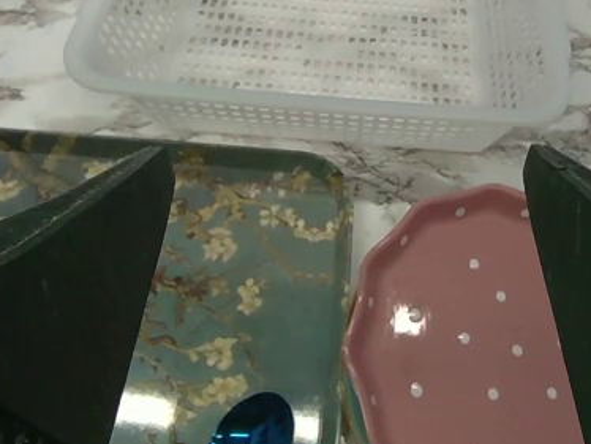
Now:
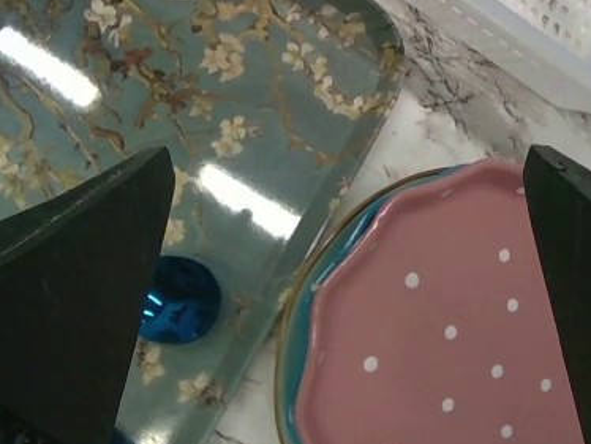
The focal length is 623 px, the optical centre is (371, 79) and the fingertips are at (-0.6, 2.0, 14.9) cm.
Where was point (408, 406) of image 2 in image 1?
[461, 409]
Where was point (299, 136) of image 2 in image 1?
[299, 270]
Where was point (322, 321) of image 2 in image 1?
[360, 373]
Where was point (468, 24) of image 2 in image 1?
[382, 130]
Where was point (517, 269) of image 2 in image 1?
[490, 269]
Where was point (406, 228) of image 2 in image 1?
[391, 279]
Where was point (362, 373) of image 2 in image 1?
[413, 400]
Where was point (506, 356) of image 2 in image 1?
[517, 335]
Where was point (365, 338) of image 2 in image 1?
[402, 372]
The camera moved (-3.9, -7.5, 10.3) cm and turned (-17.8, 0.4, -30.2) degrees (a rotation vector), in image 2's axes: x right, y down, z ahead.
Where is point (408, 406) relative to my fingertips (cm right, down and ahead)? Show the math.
Match in image 1: (461, 409)
Lens distortion: small
Corrected for the turn = (461, 409) rotated by (17.8, -0.4, 30.2) degrees = (335, 197)
Disparity in y = 197 - 406 = -209 px
Pixels from centre = 197 - 79 = 118 px
Depth = (focal length * move down - pixels from centre * move ahead) / disparity = (623 * (-7.5) - 118 * 10.3) / (-209) = (-4672.5 - 1215.4) / (-209) = -5887.9 / (-209) = 28.2 cm
Right of the camera ≈ 1.7 cm
Down from the camera ≈ 15.0 cm
From the fingertips = (right, down, depth) - fingertips = (1.7, 15.0, 28.2) - (-0.6, 2.0, 14.9) = (2.3, 13.0, 13.3) cm
If I closed now, would that point be between the fingertips? no
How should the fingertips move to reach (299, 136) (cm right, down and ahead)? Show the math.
Match in image 1: (299, 270)
Lens distortion: small
Corrected for the turn = (299, 270) rotated by (17.8, -0.4, 30.2) degrees = (263, 19)
Disparity in y = 19 - 136 = -117 px
Pixels from centre = 19 - 79 = -60 px
Depth = (focal length * move down - pixels from centre * move ahead) / disparity = (623 * (-7.5) - (-60) * 10.3) / (-117) = (-4672.5 - (-618)) / (-117) = -4054.5 / (-117) = 34.7 cm
Right of the camera = (x - centre x) * depth / focal length = (299 - 371) * 34.7 / 623 = -4.0 cm
Down from the camera = (y - centre y) * depth / focal length = (136 - 79) * 34.7 / 623 = 3.2 cm
From the fingertips = (right, down, depth) - fingertips = (-4.0, 3.2, 34.7) - (-0.6, 2.0, 14.9) = (-3.4, 1.2, 19.8) cm
If I closed now, would that point be between the fingertips? no
